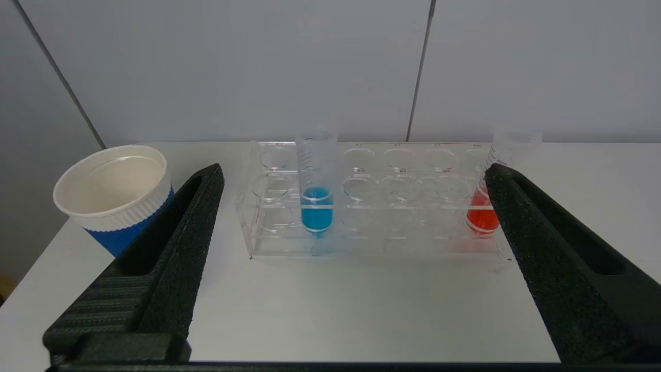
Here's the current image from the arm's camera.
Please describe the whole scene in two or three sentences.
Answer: A clear plastic rack stands on a white table in front of a pale panelled wall, holding one tube of blue liquid and another of red liquid. A paper cup with a white rim and blue lower part is on the left. The dark fingers of a gripper reach in from both sides at the bottom.
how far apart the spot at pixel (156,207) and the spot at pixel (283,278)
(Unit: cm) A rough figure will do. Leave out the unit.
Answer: 12
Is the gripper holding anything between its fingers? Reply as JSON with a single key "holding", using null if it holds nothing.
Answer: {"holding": null}
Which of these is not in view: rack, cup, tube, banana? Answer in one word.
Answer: Banana
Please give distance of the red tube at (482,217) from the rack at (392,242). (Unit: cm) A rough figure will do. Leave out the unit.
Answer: 9
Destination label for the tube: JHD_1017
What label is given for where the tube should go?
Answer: The tube should go to the place labelled JHD_1017.
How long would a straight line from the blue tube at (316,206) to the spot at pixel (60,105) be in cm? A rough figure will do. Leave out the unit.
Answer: 38
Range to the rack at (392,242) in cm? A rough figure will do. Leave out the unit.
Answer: 33
